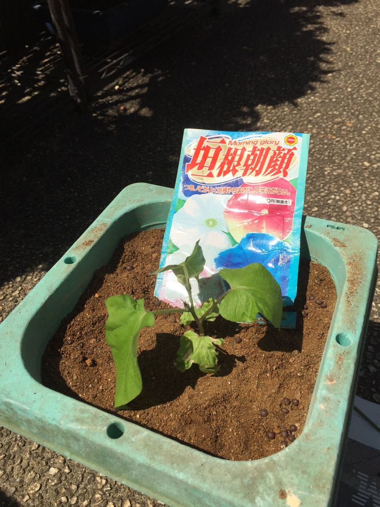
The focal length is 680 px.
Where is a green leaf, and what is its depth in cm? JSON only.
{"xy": [126, 344], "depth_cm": 48.0}
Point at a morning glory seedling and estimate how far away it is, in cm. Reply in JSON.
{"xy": [192, 342], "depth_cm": 52.6}
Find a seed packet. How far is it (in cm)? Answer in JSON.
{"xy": [235, 209], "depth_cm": 59.2}
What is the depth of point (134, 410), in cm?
51.2
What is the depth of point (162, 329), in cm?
57.1
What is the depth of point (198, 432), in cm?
50.2
